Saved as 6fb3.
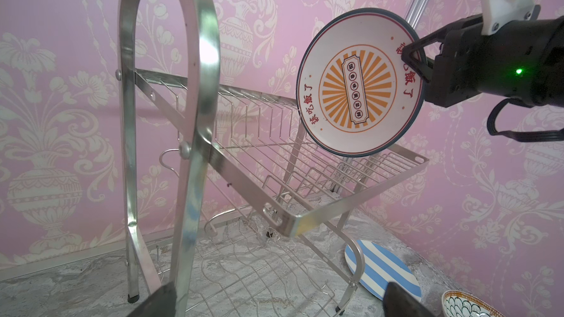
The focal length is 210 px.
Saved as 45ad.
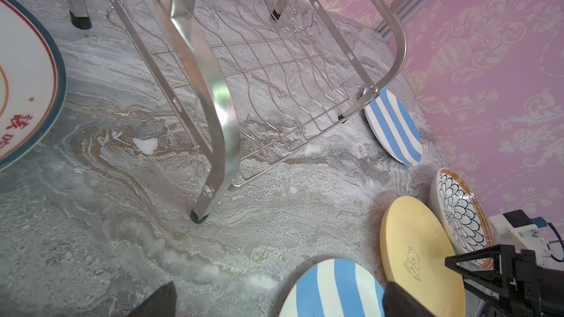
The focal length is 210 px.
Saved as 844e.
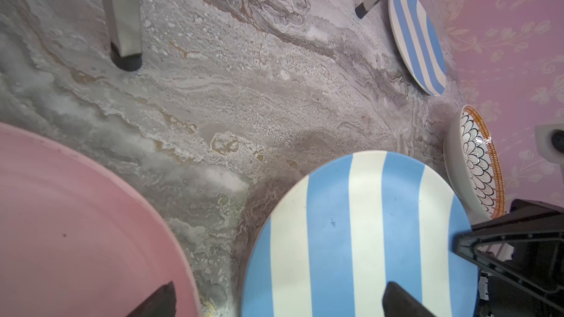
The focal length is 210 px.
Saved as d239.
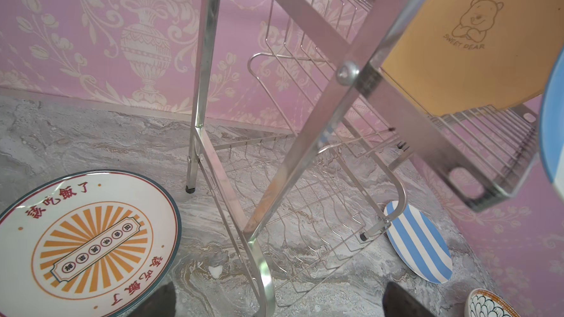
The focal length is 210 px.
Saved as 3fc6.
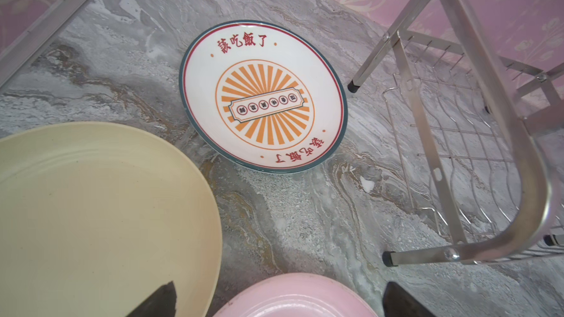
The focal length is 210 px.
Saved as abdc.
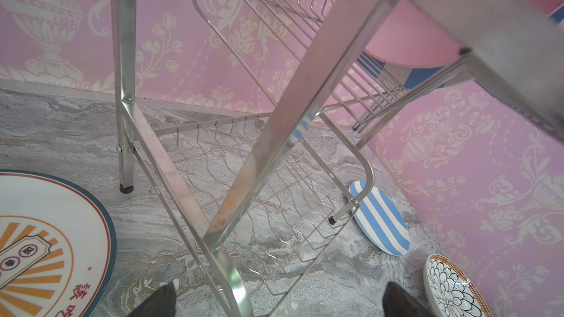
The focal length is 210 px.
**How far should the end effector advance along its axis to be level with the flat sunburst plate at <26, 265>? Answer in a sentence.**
The fingertips would come level with the flat sunburst plate at <26, 265> after a forward move of 8.6 centimeters.

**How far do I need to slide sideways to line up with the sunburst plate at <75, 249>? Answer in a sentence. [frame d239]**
In the left-right direction, the sunburst plate at <75, 249> is displaced from the claw by 26.3 centimeters left.

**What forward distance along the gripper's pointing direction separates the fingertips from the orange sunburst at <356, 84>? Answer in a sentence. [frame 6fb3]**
Projected onto the approach axis, the distance from the fingertips to the orange sunburst at <356, 84> comes to 30.2 centimeters.

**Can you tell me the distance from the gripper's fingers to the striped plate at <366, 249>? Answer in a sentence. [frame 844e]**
Measured from the fingertips, the striped plate at <366, 249> is 10.2 centimeters away.

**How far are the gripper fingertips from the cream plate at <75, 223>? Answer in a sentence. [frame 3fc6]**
From the end effector fingertips to the cream plate at <75, 223> it is 17.5 centimeters.

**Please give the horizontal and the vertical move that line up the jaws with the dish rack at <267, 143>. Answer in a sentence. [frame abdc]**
To point right at the dish rack at <267, 143>, I need to shift 0.5 centimeters left and 5.7 centimeters up.

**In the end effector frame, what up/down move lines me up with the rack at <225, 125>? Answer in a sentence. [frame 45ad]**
In gripper coordinates, the vertical delta from the gripper's pointing axis to the rack at <225, 125> is 6.0 centimeters up.

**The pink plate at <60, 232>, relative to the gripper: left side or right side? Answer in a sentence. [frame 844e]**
Measured against the claw, the pink plate at <60, 232> lies left.

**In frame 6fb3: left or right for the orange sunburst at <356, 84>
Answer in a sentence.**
To reach the orange sunburst at <356, 84>, the hand has to go right.

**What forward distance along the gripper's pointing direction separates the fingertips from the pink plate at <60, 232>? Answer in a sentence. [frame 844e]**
The approach depth from the fingertips to the pink plate at <60, 232> is about 1.8 centimeters.

